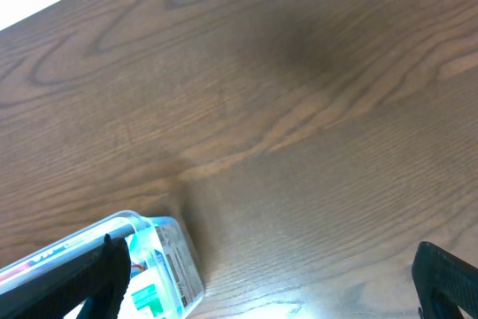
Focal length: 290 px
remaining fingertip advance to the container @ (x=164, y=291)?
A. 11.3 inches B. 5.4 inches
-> B
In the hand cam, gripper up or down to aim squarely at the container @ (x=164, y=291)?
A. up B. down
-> B
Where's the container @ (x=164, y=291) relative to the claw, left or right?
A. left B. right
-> A
